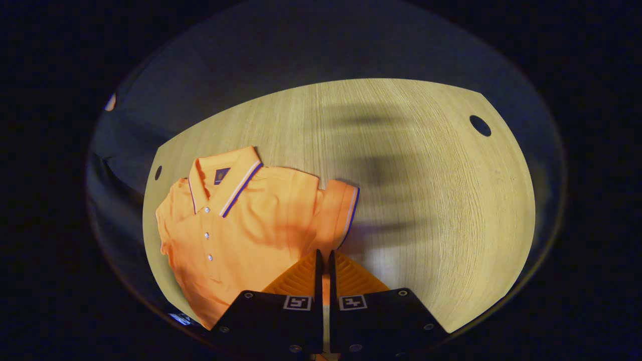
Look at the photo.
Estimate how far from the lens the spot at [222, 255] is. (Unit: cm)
18.3 centimetres.
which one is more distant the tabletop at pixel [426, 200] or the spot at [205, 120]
The spot at [205, 120].
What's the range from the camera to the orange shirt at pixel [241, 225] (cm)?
19.2 centimetres.
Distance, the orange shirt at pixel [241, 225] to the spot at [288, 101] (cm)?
25.9 centimetres.
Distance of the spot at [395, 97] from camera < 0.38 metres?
Yep.
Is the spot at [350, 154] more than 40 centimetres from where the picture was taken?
Nope.
